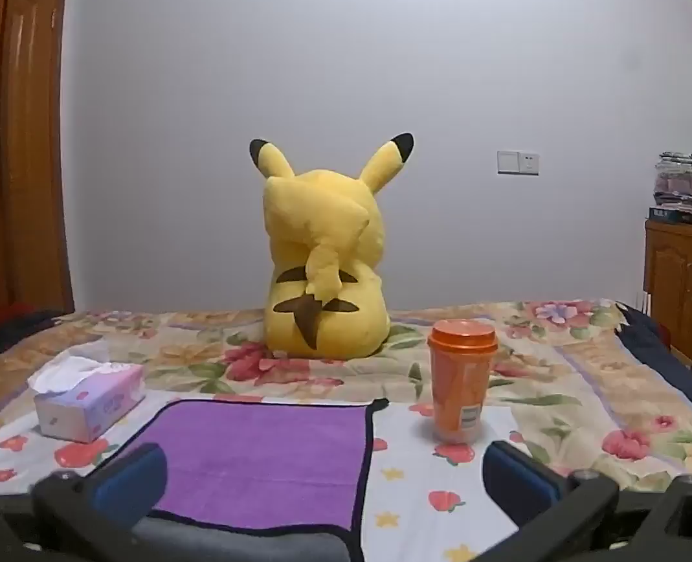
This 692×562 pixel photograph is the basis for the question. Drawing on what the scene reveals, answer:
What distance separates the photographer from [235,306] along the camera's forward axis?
192.8 cm

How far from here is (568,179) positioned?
1.724 metres

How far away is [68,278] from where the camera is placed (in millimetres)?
1922

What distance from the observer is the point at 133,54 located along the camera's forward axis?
5.800 ft

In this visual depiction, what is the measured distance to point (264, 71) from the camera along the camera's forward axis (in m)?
1.755

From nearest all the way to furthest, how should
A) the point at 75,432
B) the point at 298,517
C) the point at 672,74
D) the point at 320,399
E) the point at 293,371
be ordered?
the point at 298,517, the point at 75,432, the point at 320,399, the point at 293,371, the point at 672,74

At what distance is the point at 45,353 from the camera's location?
815 millimetres

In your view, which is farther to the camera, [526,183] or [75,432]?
[526,183]

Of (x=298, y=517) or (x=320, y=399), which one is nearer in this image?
(x=298, y=517)

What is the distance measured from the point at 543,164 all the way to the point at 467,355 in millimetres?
1492

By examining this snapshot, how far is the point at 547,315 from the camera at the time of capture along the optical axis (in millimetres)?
1050

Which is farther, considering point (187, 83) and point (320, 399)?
point (187, 83)

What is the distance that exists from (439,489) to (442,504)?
27 millimetres

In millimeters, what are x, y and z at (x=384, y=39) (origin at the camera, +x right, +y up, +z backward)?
(154, 946, -1702)

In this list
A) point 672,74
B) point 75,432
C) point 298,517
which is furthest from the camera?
point 672,74

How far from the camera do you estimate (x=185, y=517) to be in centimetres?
36.2

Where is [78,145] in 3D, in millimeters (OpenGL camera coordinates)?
(-1184, 641, -1856)

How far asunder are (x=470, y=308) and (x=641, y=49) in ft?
4.976

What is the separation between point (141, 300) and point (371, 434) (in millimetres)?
1692

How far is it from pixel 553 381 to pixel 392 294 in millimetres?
1162

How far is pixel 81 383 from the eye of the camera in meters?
0.541

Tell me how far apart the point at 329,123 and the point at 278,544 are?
1.660 m

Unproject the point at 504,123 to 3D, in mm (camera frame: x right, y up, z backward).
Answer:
(611, 617, -1718)
